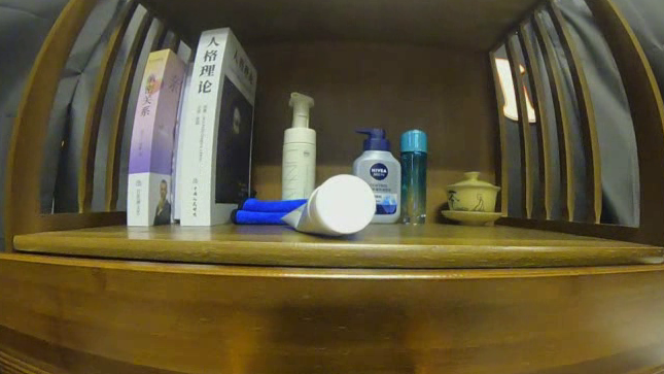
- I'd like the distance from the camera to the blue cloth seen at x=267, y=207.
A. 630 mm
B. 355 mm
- B
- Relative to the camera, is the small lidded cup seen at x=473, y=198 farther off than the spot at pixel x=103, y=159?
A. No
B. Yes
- B
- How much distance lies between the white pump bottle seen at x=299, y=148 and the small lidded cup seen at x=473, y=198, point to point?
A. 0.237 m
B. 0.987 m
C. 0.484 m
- A
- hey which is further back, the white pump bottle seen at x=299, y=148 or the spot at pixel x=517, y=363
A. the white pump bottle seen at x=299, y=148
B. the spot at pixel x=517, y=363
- A
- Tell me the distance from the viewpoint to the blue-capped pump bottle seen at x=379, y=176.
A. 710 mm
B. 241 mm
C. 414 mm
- C
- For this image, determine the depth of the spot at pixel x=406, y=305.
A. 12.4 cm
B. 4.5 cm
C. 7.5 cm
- A
